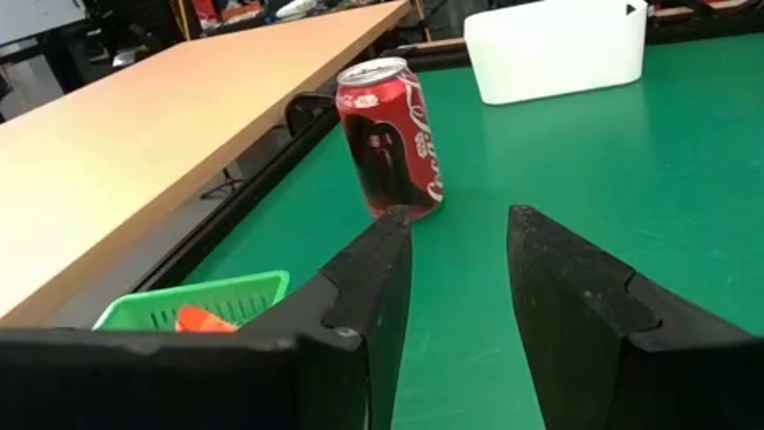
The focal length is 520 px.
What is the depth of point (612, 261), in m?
0.079
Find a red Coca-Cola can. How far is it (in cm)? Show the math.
Pixel: (380, 100)
Endpoints: (352, 149), (430, 130)
Apparent size = sqrt((430 - 352)**2 + (149 - 130)**2) = 80 px
True size ~ 6.2 cm
Depth = focal length * true size / apparent size = 520 * 6.2 / 80 = 40.3 cm
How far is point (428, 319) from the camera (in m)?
0.319
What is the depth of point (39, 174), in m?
0.709
